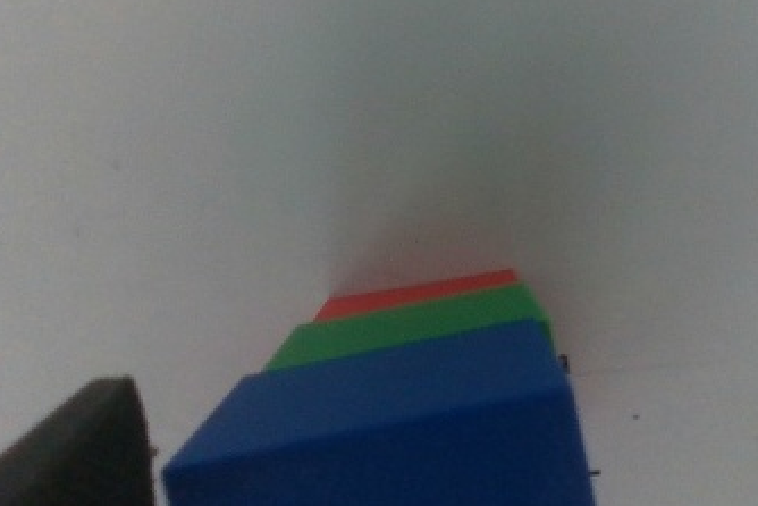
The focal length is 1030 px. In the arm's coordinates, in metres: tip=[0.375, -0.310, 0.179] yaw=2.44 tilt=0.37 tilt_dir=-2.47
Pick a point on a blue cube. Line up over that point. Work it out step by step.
Blue cube: at (384, 475)
Where the gripper would land: (420, 306)
Error right in the picture ≈ -0.011 m
Error up in the picture ≈ -0.015 m
Picture right, in the arm's axes = (cos(yaw), sin(yaw)) = (cos(2.44), sin(2.44)) = (-0.764, 0.645)
Picture up, in the arm's axes = (-sin(yaw), cos(yaw)) = (-0.645, -0.764)
Move = error right × picture right + error up × picture up = -0.011 × (-0.764, 0.645) + (-0.015) × (-0.645, -0.764) = (0.018, 0.004) m
Goal = tip + move = (0.375, -0.310) + (0.018, 0.004) = (0.393, -0.306) m
Length of the move = √(0.018² + 0.004²) = 0.018 m
Already lined up (within 0.02 m)? 0.018 < 0.02, so yes
